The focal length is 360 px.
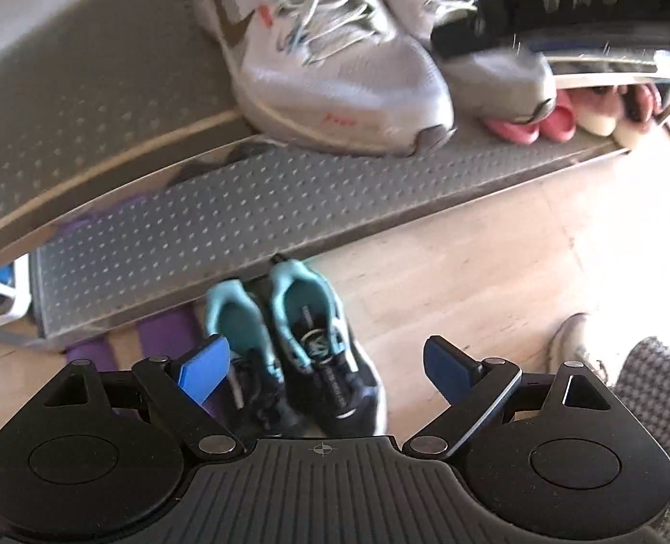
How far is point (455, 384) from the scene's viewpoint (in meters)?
0.11

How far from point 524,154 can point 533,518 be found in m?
0.59

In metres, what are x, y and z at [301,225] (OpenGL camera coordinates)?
(-0.043, 0.059, -0.456)

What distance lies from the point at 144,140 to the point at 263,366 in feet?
0.83

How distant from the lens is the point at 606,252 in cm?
52.7

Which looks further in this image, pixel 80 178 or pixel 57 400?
pixel 80 178

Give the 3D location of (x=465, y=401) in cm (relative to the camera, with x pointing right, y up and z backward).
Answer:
(3.1, -3.1, -7.7)

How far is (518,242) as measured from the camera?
52.1 centimetres

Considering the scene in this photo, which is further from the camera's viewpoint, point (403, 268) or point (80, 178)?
point (403, 268)

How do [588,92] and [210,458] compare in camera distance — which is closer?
[210,458]

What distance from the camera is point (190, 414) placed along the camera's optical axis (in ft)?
0.23

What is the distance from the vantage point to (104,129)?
19.0 cm

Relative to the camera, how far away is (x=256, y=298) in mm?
414

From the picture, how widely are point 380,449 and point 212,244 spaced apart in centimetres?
42.3

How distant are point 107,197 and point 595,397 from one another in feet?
0.80

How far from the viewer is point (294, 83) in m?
0.14

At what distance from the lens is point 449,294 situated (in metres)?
0.49
